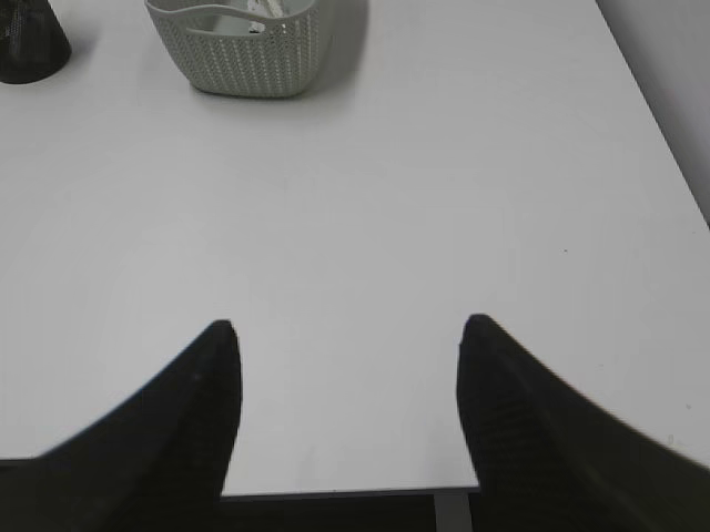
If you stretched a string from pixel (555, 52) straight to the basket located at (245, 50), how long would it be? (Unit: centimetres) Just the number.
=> 29.3
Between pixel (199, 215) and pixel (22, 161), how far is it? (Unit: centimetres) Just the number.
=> 16.7
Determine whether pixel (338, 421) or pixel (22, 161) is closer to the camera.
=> pixel (338, 421)
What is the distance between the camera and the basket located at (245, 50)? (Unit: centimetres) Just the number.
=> 44.3
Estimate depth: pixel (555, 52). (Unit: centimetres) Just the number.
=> 52.6
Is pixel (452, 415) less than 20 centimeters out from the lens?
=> No
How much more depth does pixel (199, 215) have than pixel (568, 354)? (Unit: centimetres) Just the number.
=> 7.1
